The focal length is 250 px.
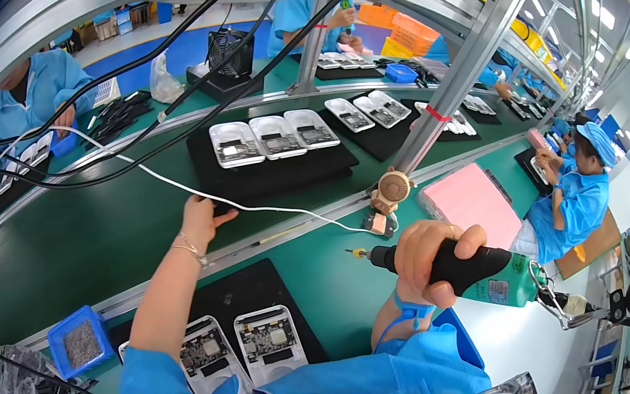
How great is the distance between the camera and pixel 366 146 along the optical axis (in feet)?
2.29

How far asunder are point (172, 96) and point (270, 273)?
2.068ft

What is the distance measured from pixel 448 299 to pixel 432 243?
0.05 metres

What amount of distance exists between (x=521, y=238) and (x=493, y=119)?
65.5 cm

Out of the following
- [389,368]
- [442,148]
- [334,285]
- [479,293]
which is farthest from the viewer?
[442,148]

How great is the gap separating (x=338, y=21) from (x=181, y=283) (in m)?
0.96

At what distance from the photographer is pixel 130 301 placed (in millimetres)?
318

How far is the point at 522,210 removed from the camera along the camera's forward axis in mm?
909

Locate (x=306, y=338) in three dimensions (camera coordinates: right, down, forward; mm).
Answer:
(-14, 231, 370)

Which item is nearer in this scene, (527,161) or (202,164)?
(202,164)

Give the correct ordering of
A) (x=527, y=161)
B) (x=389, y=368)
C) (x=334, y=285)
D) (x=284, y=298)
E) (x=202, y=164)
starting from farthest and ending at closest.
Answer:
(x=527, y=161)
(x=202, y=164)
(x=334, y=285)
(x=284, y=298)
(x=389, y=368)

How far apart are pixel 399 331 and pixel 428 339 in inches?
2.09

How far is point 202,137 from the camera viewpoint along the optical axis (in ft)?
1.71

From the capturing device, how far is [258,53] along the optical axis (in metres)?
1.13

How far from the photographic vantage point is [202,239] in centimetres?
38.0

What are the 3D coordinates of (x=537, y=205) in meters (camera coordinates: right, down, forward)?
(1.066, -0.006, 0.867)

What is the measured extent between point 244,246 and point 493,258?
0.42 m

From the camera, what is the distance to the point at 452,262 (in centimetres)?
17.1

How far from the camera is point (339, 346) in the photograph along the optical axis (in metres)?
0.38

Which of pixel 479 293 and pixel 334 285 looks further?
pixel 334 285

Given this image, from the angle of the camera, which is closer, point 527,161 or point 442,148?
point 442,148

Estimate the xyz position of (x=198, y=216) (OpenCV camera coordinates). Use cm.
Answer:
(-19.6, 2.8, 39.6)

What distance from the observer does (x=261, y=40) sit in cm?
110.9
